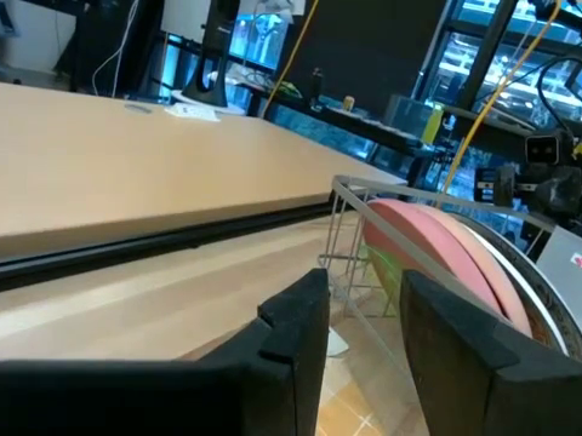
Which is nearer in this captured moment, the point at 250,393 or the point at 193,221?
the point at 250,393

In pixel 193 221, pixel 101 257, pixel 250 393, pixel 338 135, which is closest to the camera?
pixel 250 393

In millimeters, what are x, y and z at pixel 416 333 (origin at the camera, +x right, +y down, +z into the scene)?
(30, 28, 91)

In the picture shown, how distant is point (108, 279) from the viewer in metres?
0.390

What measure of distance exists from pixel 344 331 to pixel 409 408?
0.341 ft

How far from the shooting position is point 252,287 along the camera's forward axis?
444 mm

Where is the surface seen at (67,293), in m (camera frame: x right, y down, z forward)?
(-0.193, 0.066, 0.354)

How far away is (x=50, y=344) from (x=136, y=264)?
0.443 feet

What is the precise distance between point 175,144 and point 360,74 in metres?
2.272

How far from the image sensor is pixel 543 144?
1.768 feet

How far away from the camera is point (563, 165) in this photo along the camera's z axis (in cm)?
52.9

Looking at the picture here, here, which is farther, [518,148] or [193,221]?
[518,148]

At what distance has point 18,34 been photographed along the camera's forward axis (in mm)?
3264

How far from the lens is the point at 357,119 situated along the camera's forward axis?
101.43 inches

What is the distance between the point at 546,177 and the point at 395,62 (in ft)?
8.038

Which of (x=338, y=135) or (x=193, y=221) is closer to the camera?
(x=193, y=221)

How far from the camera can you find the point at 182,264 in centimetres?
45.0

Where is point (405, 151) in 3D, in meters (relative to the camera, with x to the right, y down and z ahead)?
(0.690, -0.397, 2.314)

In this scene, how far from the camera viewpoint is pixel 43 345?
296 millimetres

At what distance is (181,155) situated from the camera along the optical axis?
2.801 feet

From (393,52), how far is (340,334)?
274.6 centimetres

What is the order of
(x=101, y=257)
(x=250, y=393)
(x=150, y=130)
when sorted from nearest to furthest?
(x=250, y=393) < (x=101, y=257) < (x=150, y=130)

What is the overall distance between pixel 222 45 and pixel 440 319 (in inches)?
99.77
